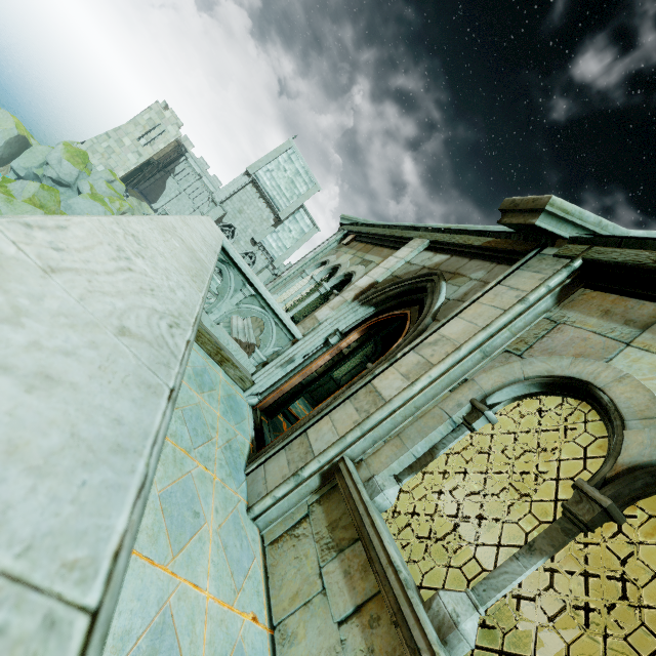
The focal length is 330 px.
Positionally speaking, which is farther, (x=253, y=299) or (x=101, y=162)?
(x=101, y=162)

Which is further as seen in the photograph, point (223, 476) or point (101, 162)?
point (101, 162)

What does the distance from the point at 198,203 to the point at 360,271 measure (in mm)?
64690

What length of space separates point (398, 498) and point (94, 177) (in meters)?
56.1

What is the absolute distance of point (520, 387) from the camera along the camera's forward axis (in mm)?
2652

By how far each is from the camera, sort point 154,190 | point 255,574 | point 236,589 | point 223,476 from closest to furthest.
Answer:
point 236,589 < point 255,574 < point 223,476 < point 154,190

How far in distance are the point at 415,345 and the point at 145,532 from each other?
109 inches

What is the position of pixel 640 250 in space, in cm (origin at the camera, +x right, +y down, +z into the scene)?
(266, -66, 279)

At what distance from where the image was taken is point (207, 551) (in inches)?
89.7

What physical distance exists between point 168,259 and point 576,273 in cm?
357

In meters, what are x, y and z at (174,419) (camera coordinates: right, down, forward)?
(-1.40, 0.84, 3.00)

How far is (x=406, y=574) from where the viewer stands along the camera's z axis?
204 centimetres

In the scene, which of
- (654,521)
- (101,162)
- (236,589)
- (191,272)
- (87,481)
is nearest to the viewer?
(87,481)

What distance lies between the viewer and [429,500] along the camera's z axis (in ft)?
49.6

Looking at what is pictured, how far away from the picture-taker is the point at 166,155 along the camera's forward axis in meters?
54.7

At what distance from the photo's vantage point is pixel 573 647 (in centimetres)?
995

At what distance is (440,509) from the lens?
1458 centimetres

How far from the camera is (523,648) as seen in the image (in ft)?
67.7

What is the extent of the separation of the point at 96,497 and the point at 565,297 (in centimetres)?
373

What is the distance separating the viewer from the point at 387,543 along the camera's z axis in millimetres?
2182

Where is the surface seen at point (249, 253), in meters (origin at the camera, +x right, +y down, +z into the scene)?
(-7.87, -7.46, 32.91)

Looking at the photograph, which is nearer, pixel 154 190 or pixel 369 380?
pixel 369 380

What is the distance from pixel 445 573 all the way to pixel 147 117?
194 feet
